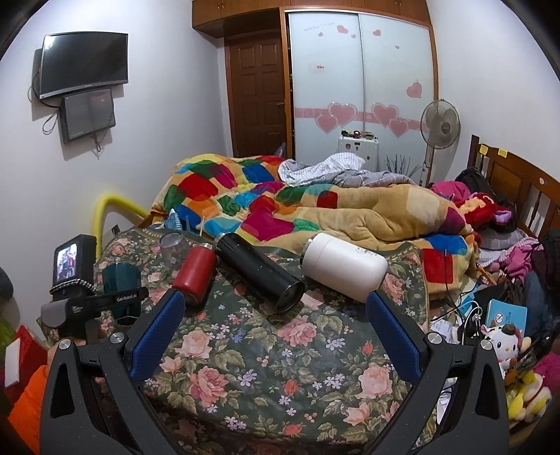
Distance from the spot at (x=369, y=122) to the spot at (x=139, y=274) (meters)? A rough figure will do.
Roughly 2.2 m in a straight line.
Straight-line distance, the spot at (x=109, y=215) to the spot at (x=341, y=121) (meters)? A rough figure will do.
About 2.2 m apart.
How much more remote from the camera is the spot at (x=190, y=71) than the spot at (x=121, y=152) (meters)? A rough figure will do.
by 0.5 m
Along the viewing direction, how far away is the spot at (x=380, y=167) (meters)? A rough figure will do.
That's 2.0 m.
Let me check the distance from the spot at (x=190, y=71) to the spot at (x=121, y=152). [meters] A rough figure will do.
1.3 m
I'm trying to figure out how much farther back the spot at (x=341, y=121) is than the spot at (x=139, y=274). Any idea (meters)? A rough figure will do.
Close to 1.6 m.
Say the depth of the spot at (x=369, y=122). [meters] A rough figure will do.
Somewhere near 1.8 m.
